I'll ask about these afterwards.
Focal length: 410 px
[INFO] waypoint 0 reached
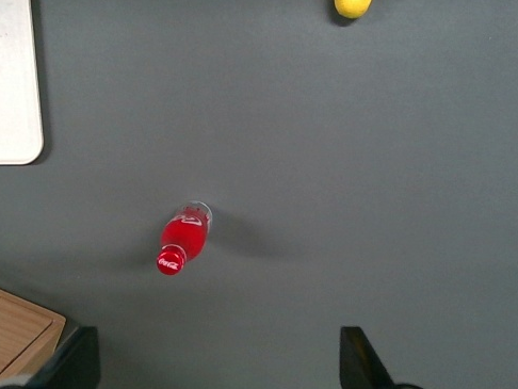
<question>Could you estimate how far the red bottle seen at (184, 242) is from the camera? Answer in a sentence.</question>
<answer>It's roughly 45.5 centimetres from the lens.</answer>
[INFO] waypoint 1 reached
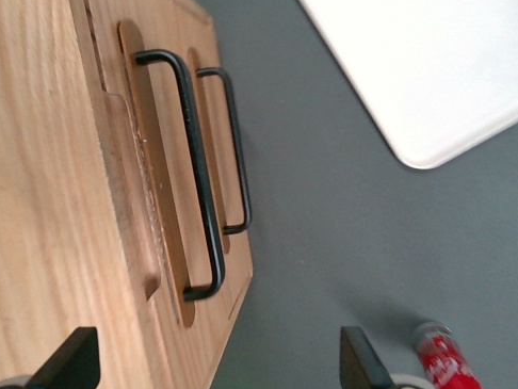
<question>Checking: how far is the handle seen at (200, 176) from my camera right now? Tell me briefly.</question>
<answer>Depth: 26.9 centimetres.</answer>
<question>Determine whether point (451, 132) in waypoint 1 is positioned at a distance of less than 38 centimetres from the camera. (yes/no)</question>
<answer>no</answer>
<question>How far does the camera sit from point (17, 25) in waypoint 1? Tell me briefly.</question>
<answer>20.4 centimetres.</answer>
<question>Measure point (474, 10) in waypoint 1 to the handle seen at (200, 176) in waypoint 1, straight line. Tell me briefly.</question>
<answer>Roughly 40.3 centimetres.</answer>
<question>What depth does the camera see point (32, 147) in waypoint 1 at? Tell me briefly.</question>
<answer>Around 21.8 centimetres.</answer>
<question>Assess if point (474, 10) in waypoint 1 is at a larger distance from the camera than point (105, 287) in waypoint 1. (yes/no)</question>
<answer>yes</answer>
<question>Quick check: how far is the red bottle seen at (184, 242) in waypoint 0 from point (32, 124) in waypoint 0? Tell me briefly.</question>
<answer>approx 30.6 centimetres</answer>
